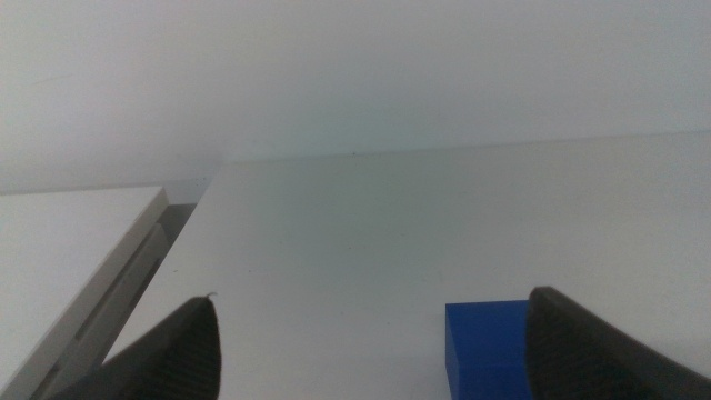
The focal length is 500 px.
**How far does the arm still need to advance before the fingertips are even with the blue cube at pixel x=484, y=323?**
Around 14.5 centimeters.

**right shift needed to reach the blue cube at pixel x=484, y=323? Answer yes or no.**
Yes.

